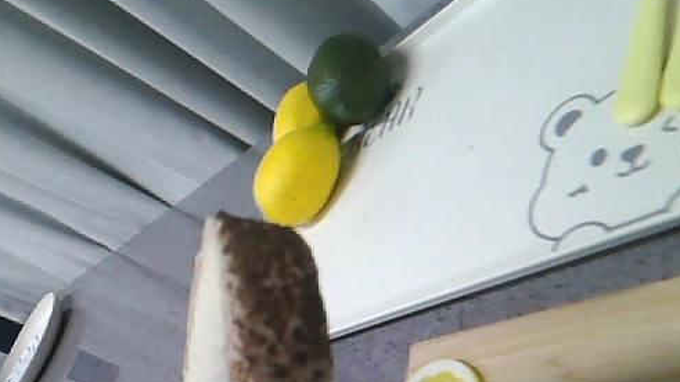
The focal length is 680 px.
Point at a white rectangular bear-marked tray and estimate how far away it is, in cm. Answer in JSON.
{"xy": [497, 172], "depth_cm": 40.5}
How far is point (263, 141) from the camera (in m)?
0.776
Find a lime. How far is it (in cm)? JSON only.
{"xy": [349, 86], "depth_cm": 53.2}
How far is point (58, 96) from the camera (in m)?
0.816
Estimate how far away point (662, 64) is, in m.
0.332
